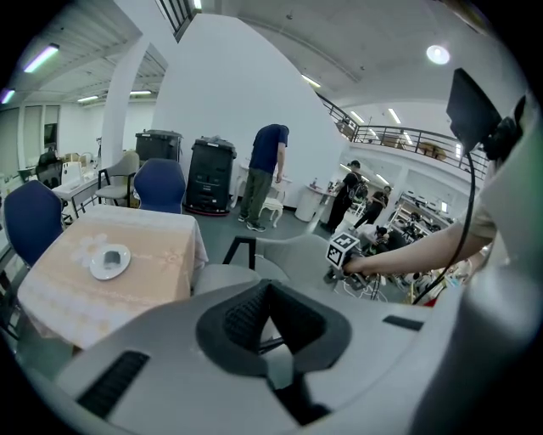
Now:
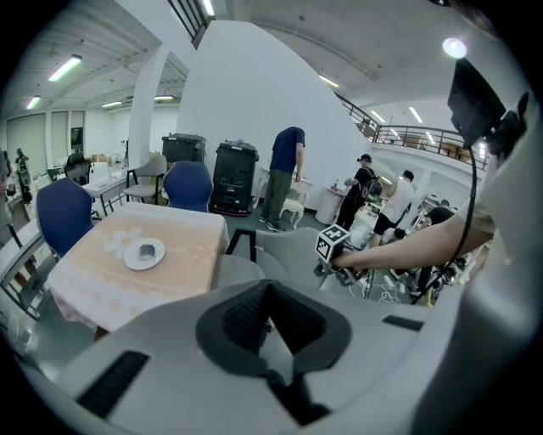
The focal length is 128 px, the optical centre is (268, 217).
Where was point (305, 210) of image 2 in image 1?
[285, 208]
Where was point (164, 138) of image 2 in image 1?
[137, 135]
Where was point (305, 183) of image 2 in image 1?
[285, 181]
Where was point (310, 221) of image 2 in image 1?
[291, 219]
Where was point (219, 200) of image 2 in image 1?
[195, 200]
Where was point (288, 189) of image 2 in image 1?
[268, 188]
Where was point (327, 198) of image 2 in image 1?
[306, 195]
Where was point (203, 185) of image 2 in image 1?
[176, 184]
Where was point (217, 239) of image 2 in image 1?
[186, 242]
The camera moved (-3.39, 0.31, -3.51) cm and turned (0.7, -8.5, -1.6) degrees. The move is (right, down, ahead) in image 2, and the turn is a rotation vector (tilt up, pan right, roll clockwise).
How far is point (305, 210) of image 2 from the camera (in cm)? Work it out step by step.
Match in image 1: (285, 208)
Lens distortion: small
Without the rotation = (285, 208) rotated by (-0.7, 8.5, 1.6) degrees = (305, 210)
Disparity in x = 305 - 305 = 0 px, too small to triangulate
Depth ~ 290.2 cm
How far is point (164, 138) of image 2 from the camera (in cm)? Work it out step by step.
Match in image 1: (137, 135)
Lens distortion: too large to triangulate
Depth ~ 129.3 cm
